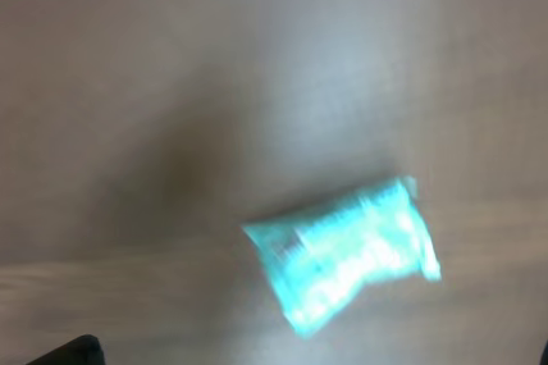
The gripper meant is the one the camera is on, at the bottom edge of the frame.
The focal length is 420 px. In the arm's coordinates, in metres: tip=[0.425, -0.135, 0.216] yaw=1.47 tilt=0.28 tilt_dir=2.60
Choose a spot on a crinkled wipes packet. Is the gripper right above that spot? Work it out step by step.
Crinkled wipes packet: pixel (347, 243)
Going straight down, the gripper lands at: (276, 198)
Gap right in the image ≈ 0.048 m
Gap up in the image ≈ -0.028 m
Image right, in the arm's axes = (cos(yaw), sin(yaw)) = (cos(1.47), sin(1.47)) = (0.101, 0.995)
Image up, in the arm's axes = (-sin(yaw), cos(yaw)) = (-0.995, 0.101)
Move = gap right × image right + gap up × image up = 0.048 × (0.101, 0.995) + (-0.028) × (-0.995, 0.101) = (0.033, 0.045) m
New position = tip + move = (0.425, -0.135) + (0.033, 0.045) = (0.458, -0.090) m
Distance to move = √(0.033² + 0.045²) = 0.056 m
Lined up (within 0.02 m)? 0.056 ≥ 0.02, so no
